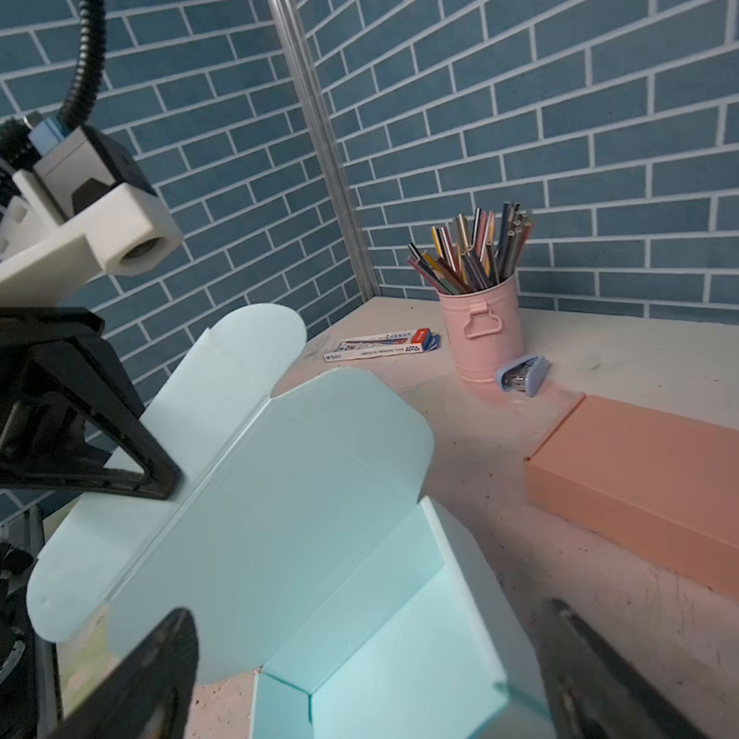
Does the TCP fall short of the orange box near 685,488 after 0.08m along its heading?
yep
Tool tip moves 0.2m along its heading. Still short of the paper box near 336,586 afterwards?
nope
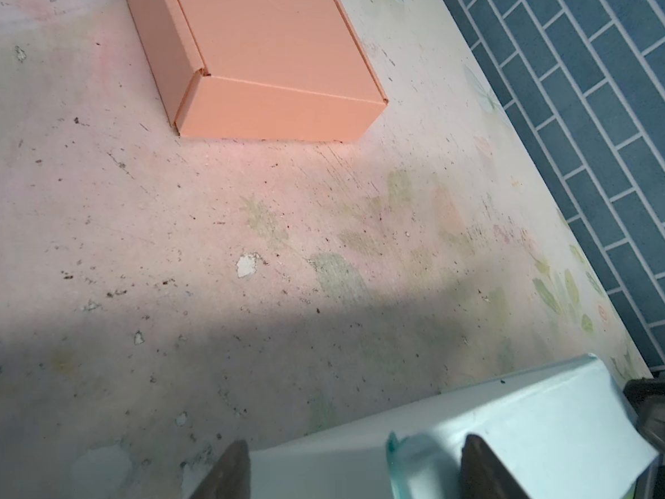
Does the TCP fall short of the orange box near 259,62 after 0.07m along its heading?
yep
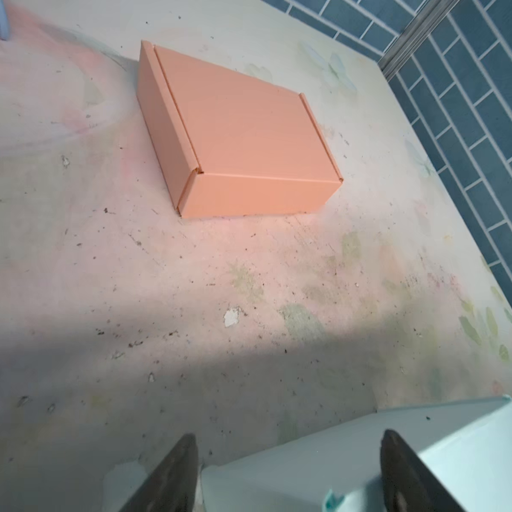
Does the TCP fall short of the orange box near 242,150 after 0.068m along its heading?
yep
